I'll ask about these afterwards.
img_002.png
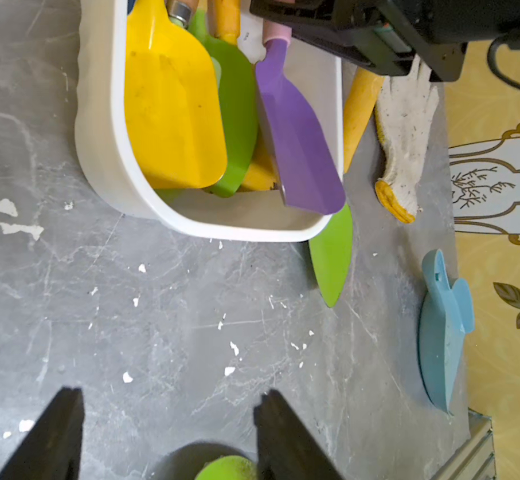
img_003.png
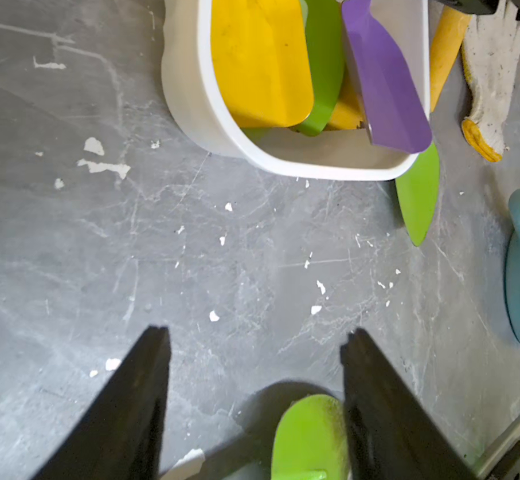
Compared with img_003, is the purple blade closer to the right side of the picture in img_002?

No

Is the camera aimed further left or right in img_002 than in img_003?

Right

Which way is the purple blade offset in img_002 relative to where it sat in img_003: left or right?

Left

